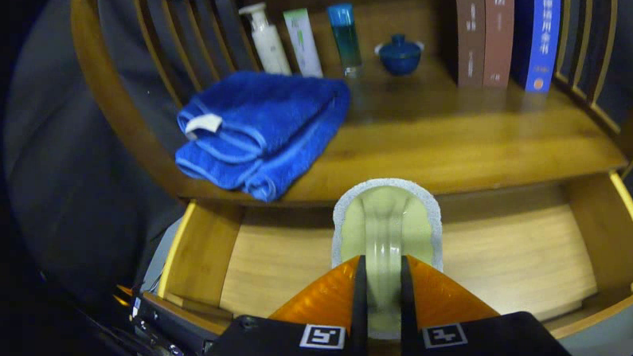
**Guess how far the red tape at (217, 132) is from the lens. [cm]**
red tape not found

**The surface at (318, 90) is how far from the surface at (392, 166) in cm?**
12.6 cm

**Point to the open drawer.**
(506, 244)

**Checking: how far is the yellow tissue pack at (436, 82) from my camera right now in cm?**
yellow tissue pack not found

